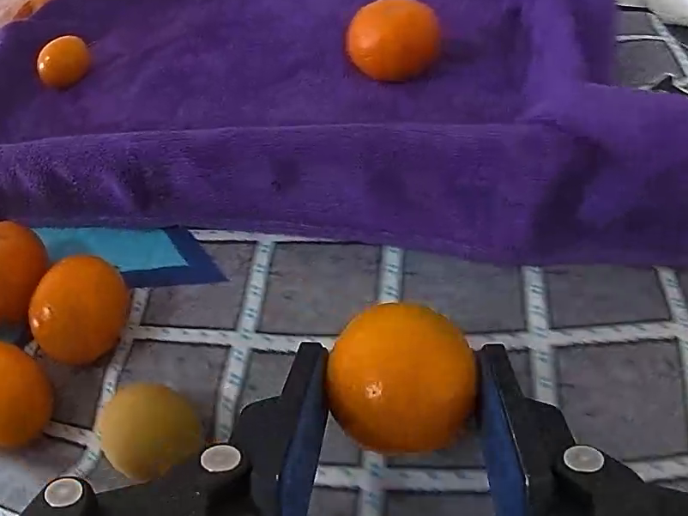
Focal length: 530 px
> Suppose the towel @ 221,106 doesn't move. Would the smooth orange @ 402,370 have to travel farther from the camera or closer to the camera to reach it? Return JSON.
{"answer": "farther"}
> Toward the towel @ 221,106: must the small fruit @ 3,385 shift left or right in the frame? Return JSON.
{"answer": "right"}
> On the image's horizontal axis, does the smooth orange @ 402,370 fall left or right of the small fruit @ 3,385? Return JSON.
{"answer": "right"}
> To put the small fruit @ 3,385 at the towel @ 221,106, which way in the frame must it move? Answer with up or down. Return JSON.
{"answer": "up"}
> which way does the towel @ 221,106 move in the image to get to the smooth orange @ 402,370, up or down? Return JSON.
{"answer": "down"}
